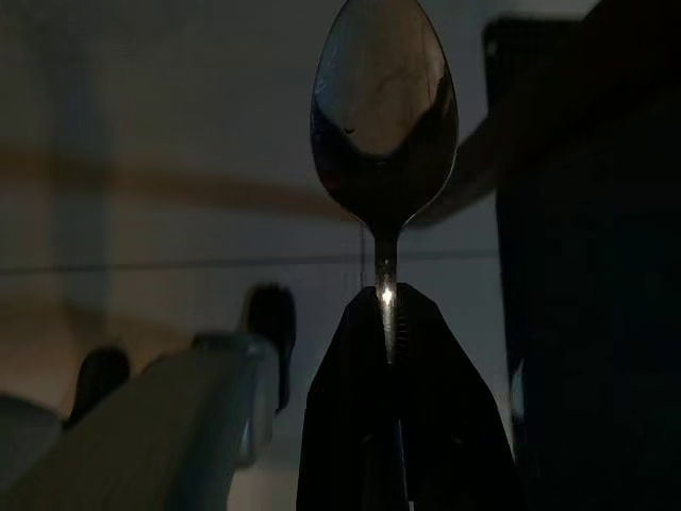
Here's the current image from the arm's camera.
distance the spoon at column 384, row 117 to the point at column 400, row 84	0.3 inches
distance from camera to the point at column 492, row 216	26.5 inches
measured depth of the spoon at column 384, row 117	4.2 inches
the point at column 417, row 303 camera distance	3.8 inches
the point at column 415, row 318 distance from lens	3.5 inches
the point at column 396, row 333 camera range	3.3 inches
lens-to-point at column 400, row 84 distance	4.2 inches
